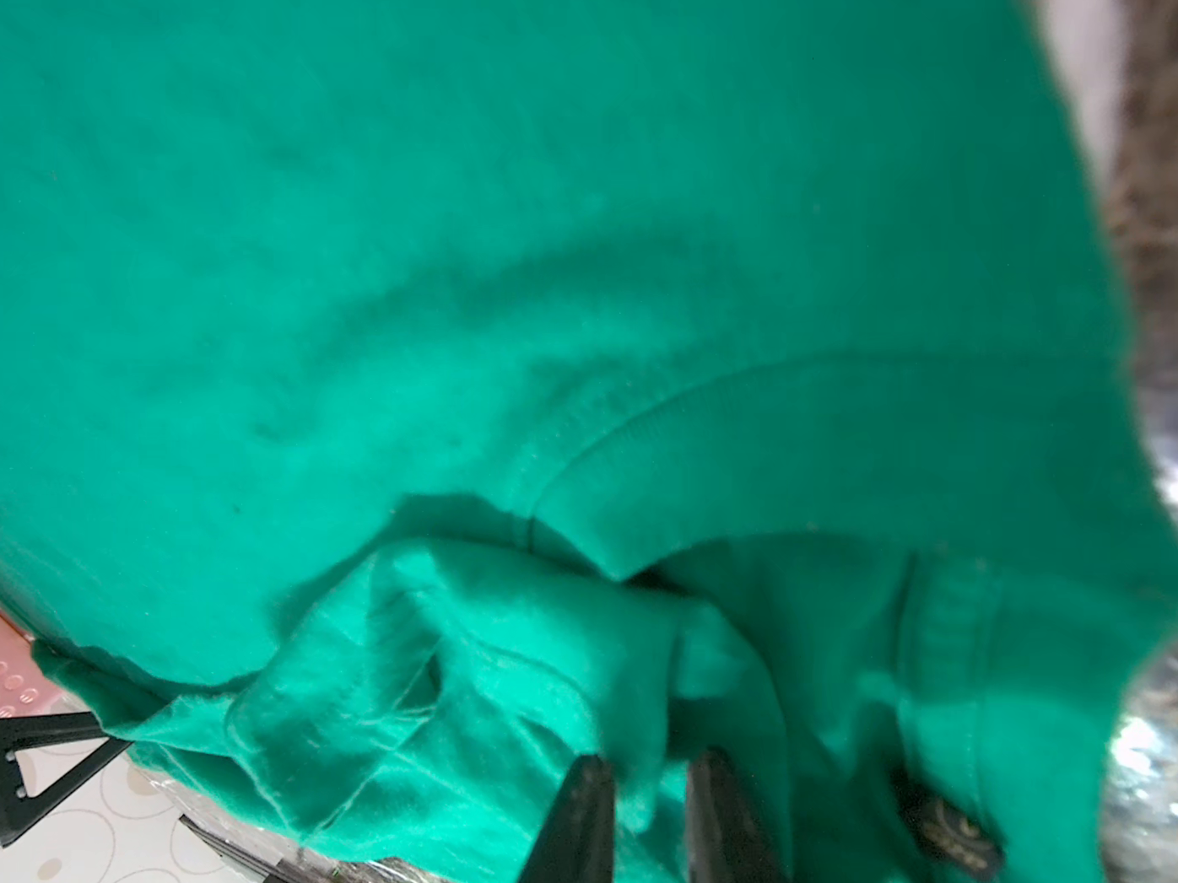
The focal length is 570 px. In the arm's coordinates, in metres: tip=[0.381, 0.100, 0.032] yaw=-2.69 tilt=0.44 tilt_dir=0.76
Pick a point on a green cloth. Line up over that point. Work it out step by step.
Green cloth: at (485, 357)
Going straight down, the gripper lands at: (652, 781)
Error right in the image ≈ -0.029 m
Error up in the image ≈ 0.063 m
Image right, in the arm's axes = (cos(yaw), sin(yaw)) = (cos(-2.69), sin(-2.69)) = (-0.900, -0.436)
Image up, in the arm's axes = (-sin(yaw), cos(yaw)) = (0.436, -0.900)
Move = error right × image right + error up × image up = -0.029 × (-0.900, -0.436) + 0.063 × (0.436, -0.900) = (0.054, -0.044) m
New position = tip + move = (0.381, 0.100) + (0.054, -0.044) = (0.435, 0.056) m
Length of the move = √(0.054² + (-0.044)²) = 0.070 m
Lined up to begin with (within 0.02 m)? 0.070 ≥ 0.02, so no
